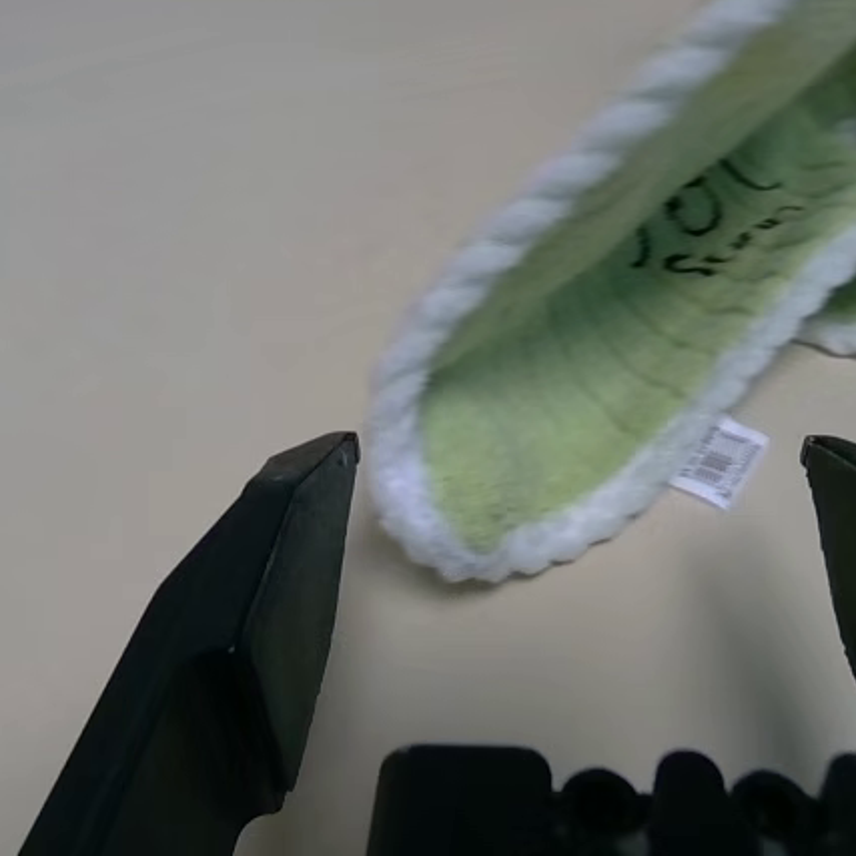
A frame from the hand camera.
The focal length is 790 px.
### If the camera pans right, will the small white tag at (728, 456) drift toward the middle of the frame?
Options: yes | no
yes

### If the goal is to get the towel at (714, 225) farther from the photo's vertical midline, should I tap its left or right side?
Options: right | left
left

